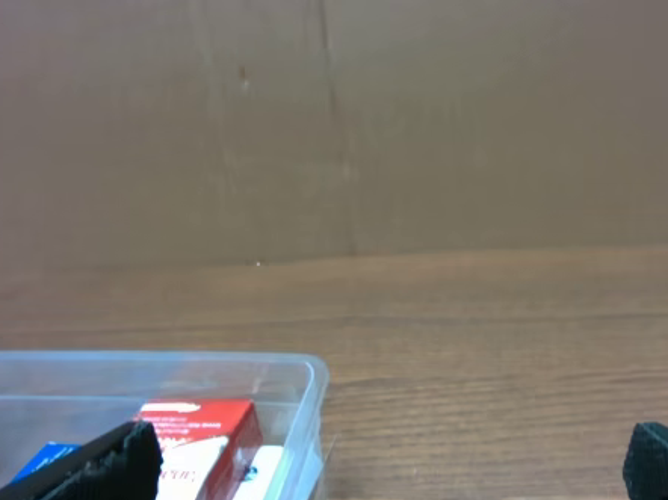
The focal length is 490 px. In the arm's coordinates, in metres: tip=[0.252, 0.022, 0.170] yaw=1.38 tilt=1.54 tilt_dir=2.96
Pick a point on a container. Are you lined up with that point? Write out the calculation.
Container: pixel (24, 399)
Going straight down, the gripper lands: below the picture
Gap right in the picture ≈ -0.250 m
Gap up in the picture ≈ 0.176 m
Picture right, in the arm's axes = (cos(yaw), sin(yaw)) = (cos(1.38), sin(1.38)) = (0.190, 0.982)
Picture up, in the arm's axes = (-sin(yaw), cos(yaw)) = (-0.982, 0.190)
Move = gap right × picture right + gap up × picture up = -0.250 × (0.190, 0.982) + 0.176 × (-0.982, 0.190) = (-0.220, -0.212) m
New position = tip + move = (0.252, 0.022) + (-0.220, -0.212) = (0.032, -0.190) m
Length of the move = √((-0.220)² + (-0.212)²) = 0.306 m
Lined up (within 0.02 m)? 0.306 ≥ 0.02, so no
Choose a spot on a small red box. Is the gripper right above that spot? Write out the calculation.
Small red box: pixel (206, 429)
Going straight down, the gripper lands: below the picture
Gap right in the picture ≈ -0.110 m
Gap up in the picture ≈ 0.130 m
Picture right, in the arm's axes = (cos(yaw), sin(yaw)) = (cos(1.38), sin(1.38)) = (0.190, 0.982)
Picture up, in the arm's axes = (-sin(yaw), cos(yaw)) = (-0.982, 0.190)
Move = gap right × picture right + gap up × picture up = -0.110 × (0.190, 0.982) + 0.130 × (-0.982, 0.190) = (-0.149, -0.083) m
New position = tip + move = (0.252, 0.022) + (-0.149, -0.083) = (0.103, -0.061) m
Length of the move = √((-0.149)² + (-0.083)²) = 0.171 m
Lined up (within 0.02 m)? 0.171 ≥ 0.02, so no
